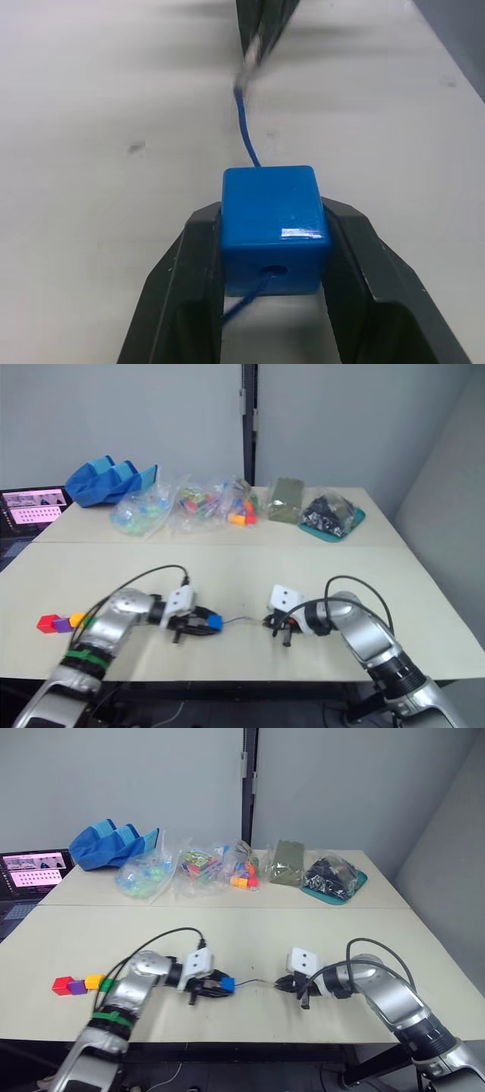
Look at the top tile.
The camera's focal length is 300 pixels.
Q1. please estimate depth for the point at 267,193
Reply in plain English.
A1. Approximately 8.3 centimeters.

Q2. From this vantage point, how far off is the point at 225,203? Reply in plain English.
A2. Around 8.3 centimeters.

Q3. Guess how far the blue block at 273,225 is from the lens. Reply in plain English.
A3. Its depth is about 7.7 centimeters.

